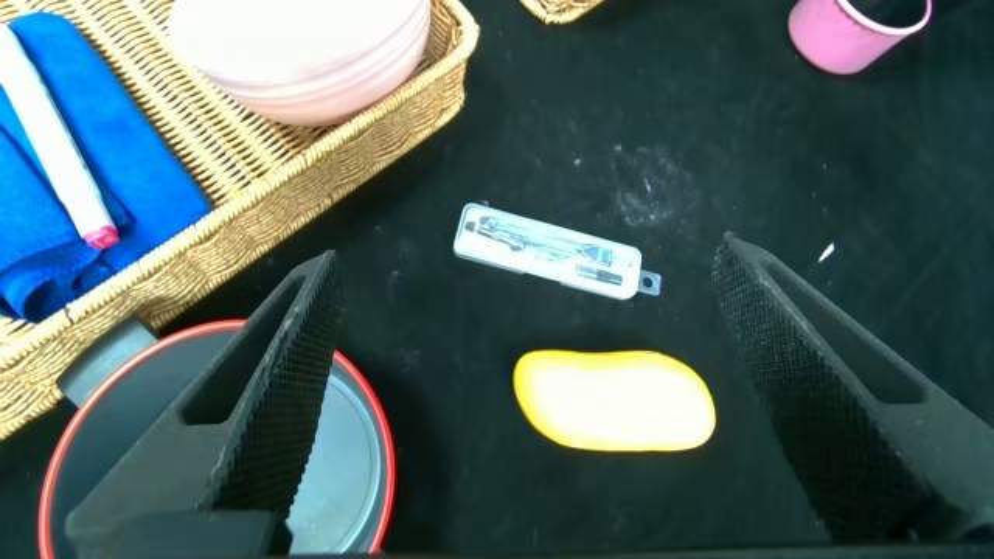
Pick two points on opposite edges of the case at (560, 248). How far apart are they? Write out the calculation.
True span ≈ 3.8 cm
Endpoints: (551, 281), (566, 228)
Apparent span = sqrt((566 - 551)^2 + (281 - 228)^2) = 55 px
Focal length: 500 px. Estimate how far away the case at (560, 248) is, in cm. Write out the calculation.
Depth = focal length * true span / apparent span = 500 * 3.8 / 55 = 34.5 cm
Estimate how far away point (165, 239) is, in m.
0.277
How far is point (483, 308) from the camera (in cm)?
32.7
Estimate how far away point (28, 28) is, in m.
0.292
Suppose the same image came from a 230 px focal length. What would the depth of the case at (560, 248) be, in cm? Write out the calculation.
Depth = focal length * true span / apparent span = 230 * 3.8 / 55 = 15.9 cm
